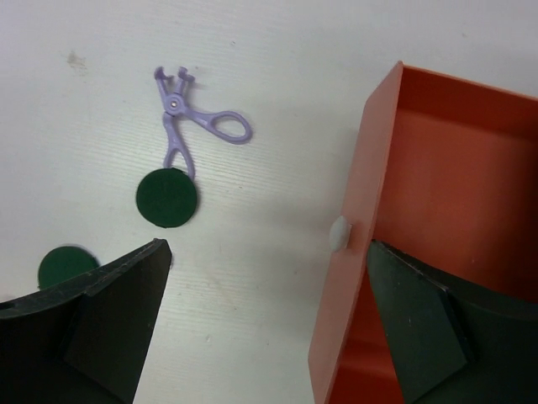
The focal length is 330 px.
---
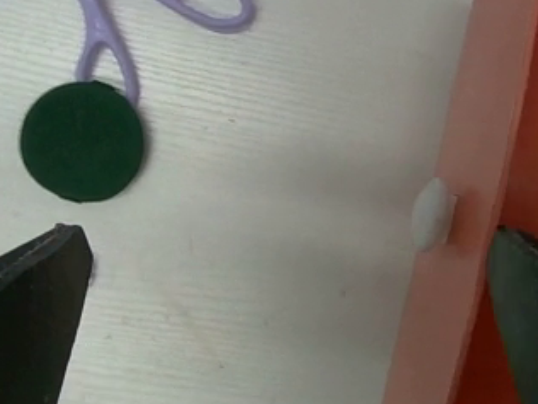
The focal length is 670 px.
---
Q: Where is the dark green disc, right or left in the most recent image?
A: left
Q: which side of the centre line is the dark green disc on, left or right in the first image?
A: left
